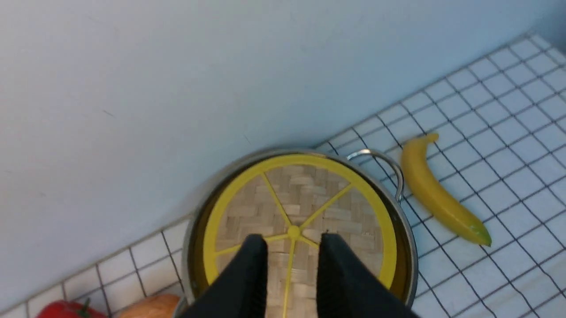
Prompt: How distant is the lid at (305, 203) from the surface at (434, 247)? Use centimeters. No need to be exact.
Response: Roughly 19 cm in a straight line.

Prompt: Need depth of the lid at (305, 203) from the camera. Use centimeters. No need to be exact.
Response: Depth: 44 cm.

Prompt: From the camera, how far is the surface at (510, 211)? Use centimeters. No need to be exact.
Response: Maybe 53 cm.

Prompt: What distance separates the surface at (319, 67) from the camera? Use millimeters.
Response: The surface at (319, 67) sits about 461 mm away.

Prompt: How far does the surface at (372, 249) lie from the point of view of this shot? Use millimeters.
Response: It's roughly 420 mm from the lens.

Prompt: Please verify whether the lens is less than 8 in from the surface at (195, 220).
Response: no

